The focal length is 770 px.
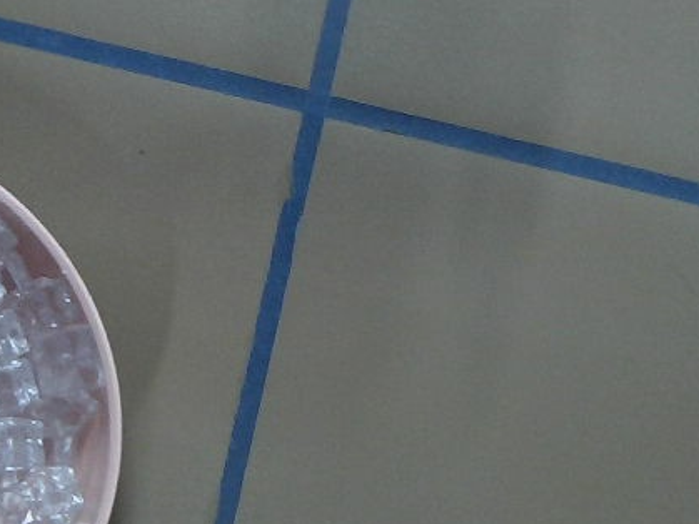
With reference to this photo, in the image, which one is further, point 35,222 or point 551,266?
point 551,266

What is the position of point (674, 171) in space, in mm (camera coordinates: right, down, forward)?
(154, -43, 384)

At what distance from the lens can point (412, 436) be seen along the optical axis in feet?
1.20

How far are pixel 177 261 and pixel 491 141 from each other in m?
0.16

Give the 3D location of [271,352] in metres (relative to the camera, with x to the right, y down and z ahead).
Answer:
(-0.037, 0.043, 0.358)

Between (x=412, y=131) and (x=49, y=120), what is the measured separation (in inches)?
6.62

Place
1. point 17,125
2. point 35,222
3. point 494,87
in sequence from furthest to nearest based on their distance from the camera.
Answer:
point 494,87 > point 17,125 > point 35,222

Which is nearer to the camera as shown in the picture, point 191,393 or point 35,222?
point 35,222

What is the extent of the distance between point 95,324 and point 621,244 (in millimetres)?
246

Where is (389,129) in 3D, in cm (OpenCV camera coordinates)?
(1.8, -6.2, 36.6)

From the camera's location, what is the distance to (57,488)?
29.0cm

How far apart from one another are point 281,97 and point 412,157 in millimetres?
68

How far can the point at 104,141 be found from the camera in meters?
0.35

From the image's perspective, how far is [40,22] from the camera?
0.35 meters

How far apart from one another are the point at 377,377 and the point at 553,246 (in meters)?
0.10

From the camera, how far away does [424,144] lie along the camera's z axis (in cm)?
36.8

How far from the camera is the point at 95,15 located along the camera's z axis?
0.35 m

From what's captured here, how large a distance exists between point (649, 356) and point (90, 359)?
0.26 m

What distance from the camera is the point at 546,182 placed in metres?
0.38

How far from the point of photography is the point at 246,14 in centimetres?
35.8

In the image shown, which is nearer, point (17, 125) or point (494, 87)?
point (17, 125)

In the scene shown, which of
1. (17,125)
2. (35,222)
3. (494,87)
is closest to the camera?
(35,222)

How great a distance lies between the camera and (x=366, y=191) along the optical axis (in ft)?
1.20
